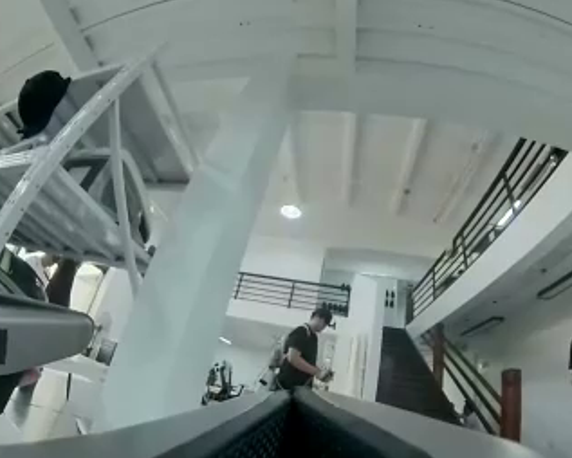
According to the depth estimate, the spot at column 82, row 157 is 2.6 feet from the camera.
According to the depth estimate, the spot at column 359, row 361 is 8.4 feet from the camera.
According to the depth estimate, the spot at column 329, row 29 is 4.5 feet from the camera.
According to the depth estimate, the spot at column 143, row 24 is 4.9 feet from the camera.
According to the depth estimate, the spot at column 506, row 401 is 6.1 feet from the camera.
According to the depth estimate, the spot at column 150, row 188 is 4.0 feet from the camera.
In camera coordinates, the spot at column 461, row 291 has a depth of 10.7 feet.
